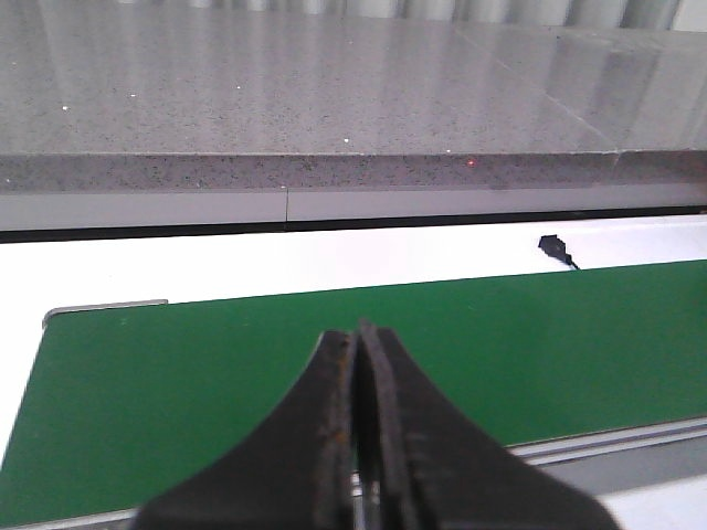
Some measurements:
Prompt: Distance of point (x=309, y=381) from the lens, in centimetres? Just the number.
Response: 9.3

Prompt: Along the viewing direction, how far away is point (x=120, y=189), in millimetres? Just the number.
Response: 538

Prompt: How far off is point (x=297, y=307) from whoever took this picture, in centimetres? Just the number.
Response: 39.8

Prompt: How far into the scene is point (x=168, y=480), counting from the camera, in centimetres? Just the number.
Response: 28.1

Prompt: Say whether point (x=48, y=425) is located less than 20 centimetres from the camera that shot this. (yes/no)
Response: No

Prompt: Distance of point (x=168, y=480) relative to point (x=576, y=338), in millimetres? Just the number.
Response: 282

